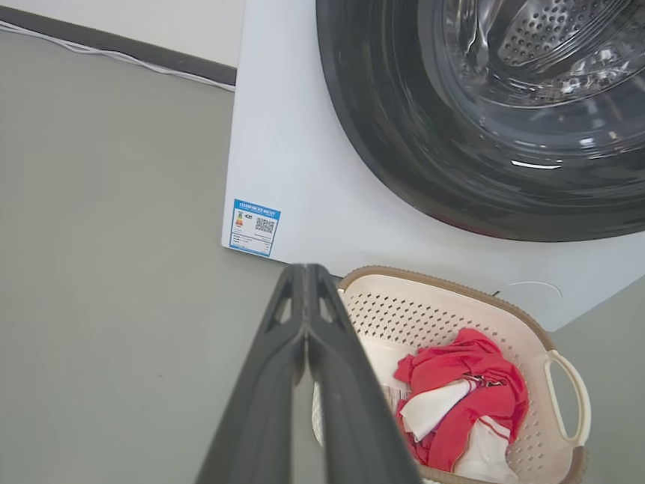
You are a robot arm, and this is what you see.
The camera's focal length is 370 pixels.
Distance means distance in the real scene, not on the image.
<question>how far away is the spot at pixel [220, 297] from the spot at pixel [395, 166]
Reply in plain English.</question>
<answer>The distance separating the spot at pixel [395, 166] and the spot at pixel [220, 297] is roughly 12.9 inches.</answer>
<question>Compared with the spot at pixel [412, 421], is the spot at pixel [418, 319] closer to the camera? Return a boolean.</question>
<answer>False</answer>
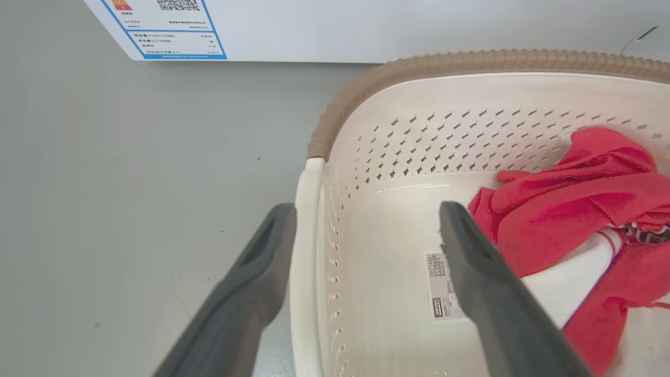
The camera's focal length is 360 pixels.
<question>how far away is the spot at pixel [172, 201] from the spot at pixel [366, 338]
Reply in plain English.</question>
<answer>The distance separating the spot at pixel [366, 338] and the spot at pixel [172, 201] is roughly 7.6 inches.</answer>
<question>Compared with the spot at pixel [59, 367], is the spot at pixel [522, 82] closer to the camera? Return a boolean.</question>
<answer>True</answer>
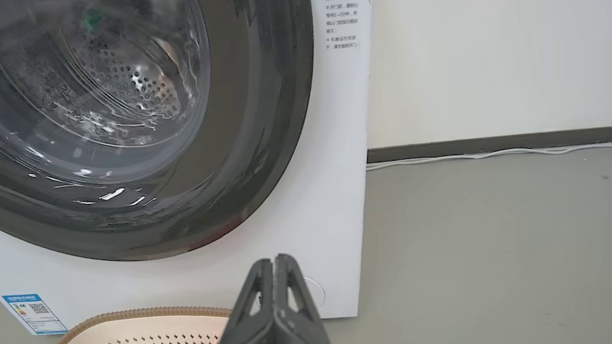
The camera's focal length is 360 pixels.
<question>how far away is the spot at pixel [424, 139] from the spot at pixel [174, 71]
Reply in plain English.</question>
<answer>The distance separating the spot at pixel [174, 71] and the spot at pixel [424, 139] is roughly 27.5 inches.</answer>
<question>Compared with the spot at pixel [497, 301], is the spot at pixel [483, 6] closer to the camera? Return a boolean.</question>
<answer>False</answer>
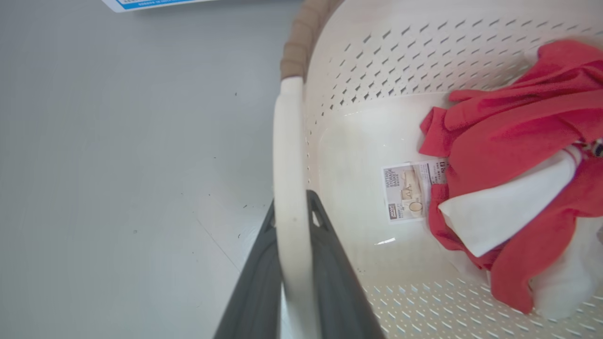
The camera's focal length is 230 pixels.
<question>how far away is the spot at pixel [431, 212] from the spot at pixel [124, 86]
Reply in plain English.</question>
<answer>The distance separating the spot at pixel [124, 86] and the spot at pixel [431, 212] is roughly 13.0 inches.</answer>
